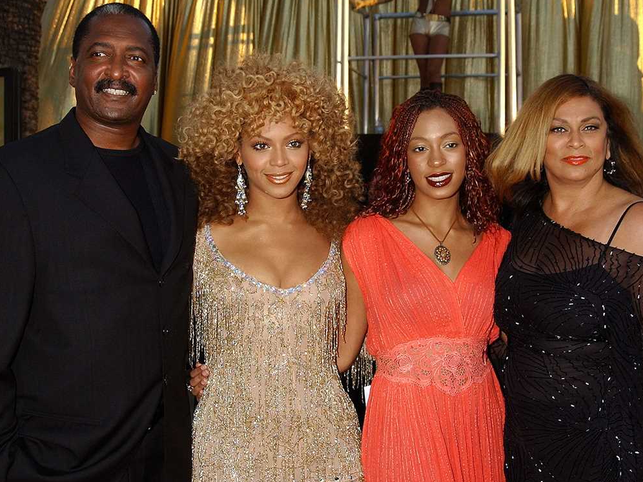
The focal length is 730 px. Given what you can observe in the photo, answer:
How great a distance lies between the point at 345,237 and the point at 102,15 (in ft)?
3.53

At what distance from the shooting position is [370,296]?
2514 millimetres

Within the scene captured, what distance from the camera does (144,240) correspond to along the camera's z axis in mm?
2016

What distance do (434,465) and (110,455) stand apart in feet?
3.26

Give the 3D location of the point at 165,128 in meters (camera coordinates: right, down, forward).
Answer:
(-1.75, -1.27, 8.25)

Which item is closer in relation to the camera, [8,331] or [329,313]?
[8,331]

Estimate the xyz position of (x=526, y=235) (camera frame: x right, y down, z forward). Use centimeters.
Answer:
(69, -2, 245)

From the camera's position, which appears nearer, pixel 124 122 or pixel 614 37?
pixel 124 122

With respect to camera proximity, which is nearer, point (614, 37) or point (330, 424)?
point (330, 424)

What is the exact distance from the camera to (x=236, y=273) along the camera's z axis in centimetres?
237

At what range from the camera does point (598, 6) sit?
7.27 metres

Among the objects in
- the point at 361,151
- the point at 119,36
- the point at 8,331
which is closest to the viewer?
the point at 8,331

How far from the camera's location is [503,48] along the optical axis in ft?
15.2

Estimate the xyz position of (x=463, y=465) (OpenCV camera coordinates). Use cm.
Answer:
(46, 72, 237)

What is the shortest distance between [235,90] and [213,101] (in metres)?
0.12

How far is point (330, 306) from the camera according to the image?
7.90 feet

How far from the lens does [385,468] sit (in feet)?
7.75

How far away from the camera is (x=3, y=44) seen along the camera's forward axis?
5653 mm

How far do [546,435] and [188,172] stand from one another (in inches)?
56.4

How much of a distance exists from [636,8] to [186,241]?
21.3 feet

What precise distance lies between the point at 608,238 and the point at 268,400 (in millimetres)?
1165

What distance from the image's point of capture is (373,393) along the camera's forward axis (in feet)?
8.20

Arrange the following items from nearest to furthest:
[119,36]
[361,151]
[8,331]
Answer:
[8,331] < [119,36] < [361,151]
